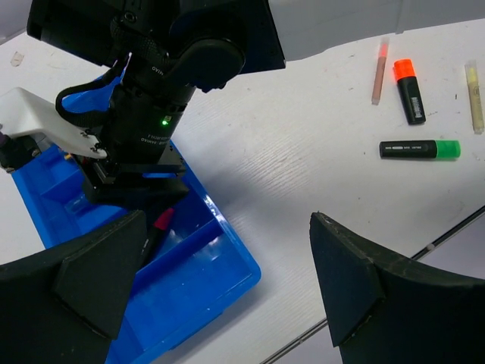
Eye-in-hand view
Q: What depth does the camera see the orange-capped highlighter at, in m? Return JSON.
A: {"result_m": 0.452}
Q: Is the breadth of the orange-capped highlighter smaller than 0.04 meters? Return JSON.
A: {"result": true}
